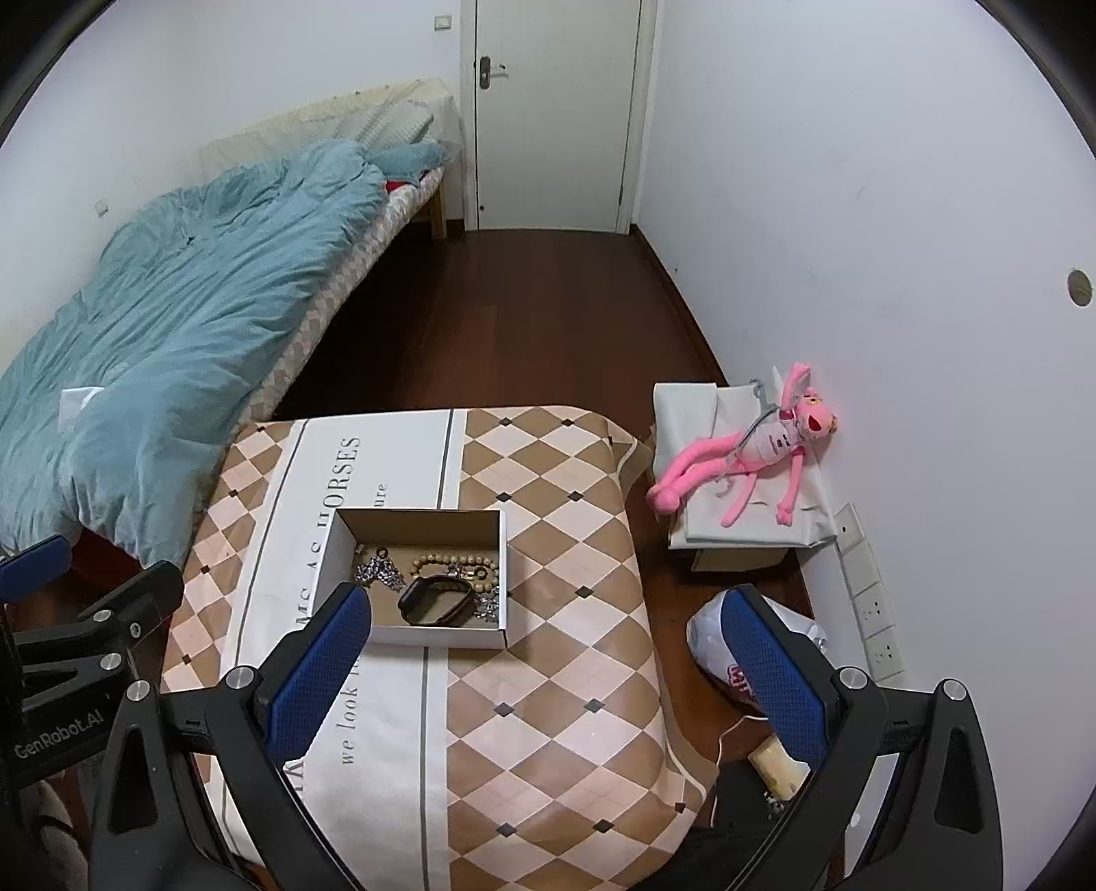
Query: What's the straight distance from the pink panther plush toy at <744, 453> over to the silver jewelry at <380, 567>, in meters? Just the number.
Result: 0.738
